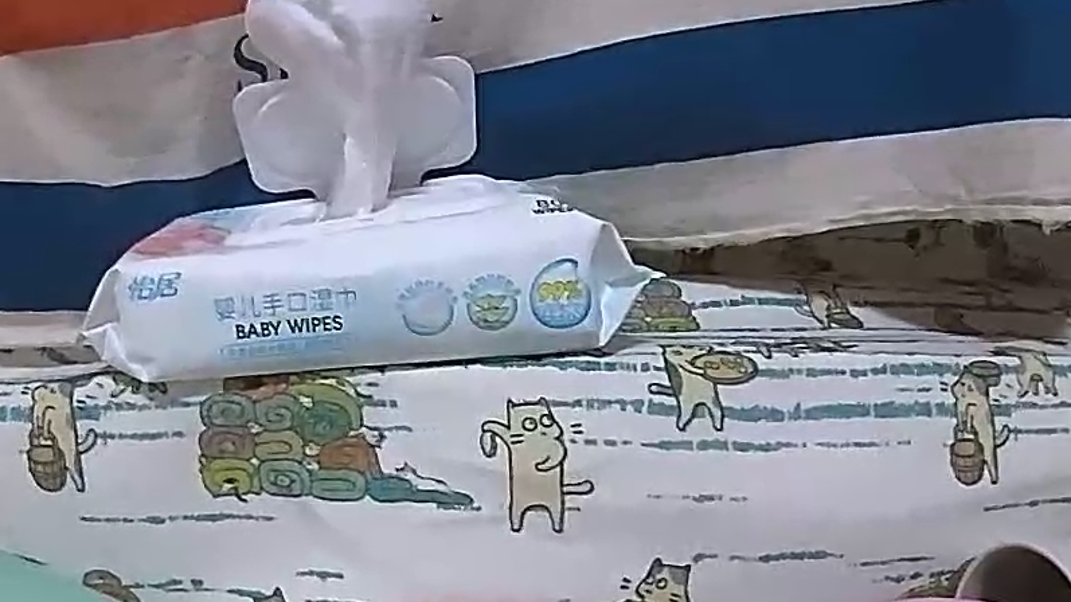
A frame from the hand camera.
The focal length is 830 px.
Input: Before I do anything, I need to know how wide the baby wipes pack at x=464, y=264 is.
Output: ~5.9 cm
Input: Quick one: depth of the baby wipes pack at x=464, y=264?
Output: ~30.2 cm
